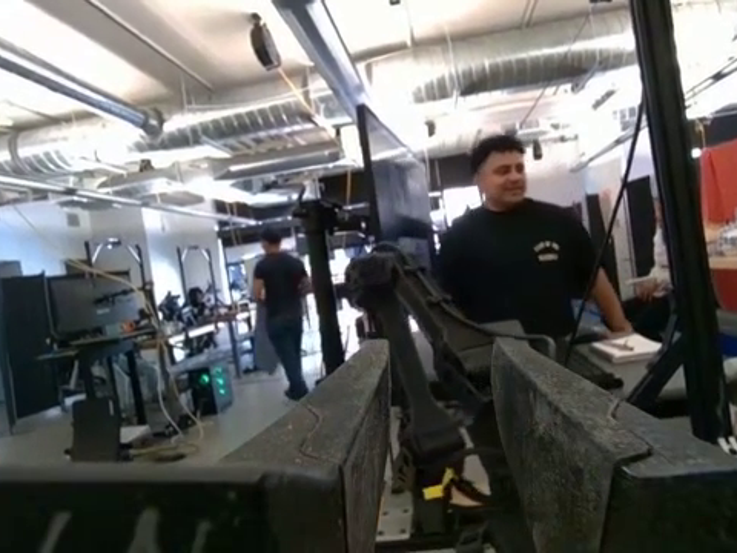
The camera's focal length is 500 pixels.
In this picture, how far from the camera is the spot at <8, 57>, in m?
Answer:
Roughly 3.024m from the viewpoint.
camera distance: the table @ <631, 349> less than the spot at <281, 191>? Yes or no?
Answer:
yes
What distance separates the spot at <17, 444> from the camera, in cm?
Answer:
Close to 413.8cm.
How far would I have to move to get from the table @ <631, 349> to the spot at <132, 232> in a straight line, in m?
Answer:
approx 5.118m
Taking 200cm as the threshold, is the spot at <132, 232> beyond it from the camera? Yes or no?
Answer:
yes
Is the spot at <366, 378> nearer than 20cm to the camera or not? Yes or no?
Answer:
yes
